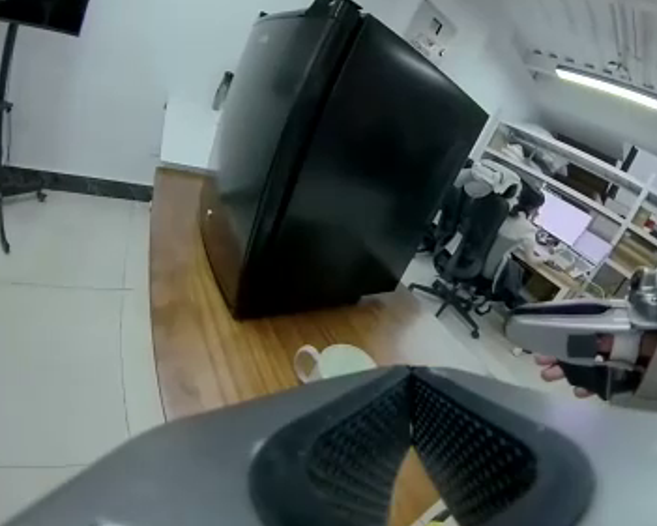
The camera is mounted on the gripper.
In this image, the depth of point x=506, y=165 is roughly 2.93 m.
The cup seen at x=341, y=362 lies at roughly 0.36 m from the camera.
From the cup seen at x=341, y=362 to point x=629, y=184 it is 3.85 m.
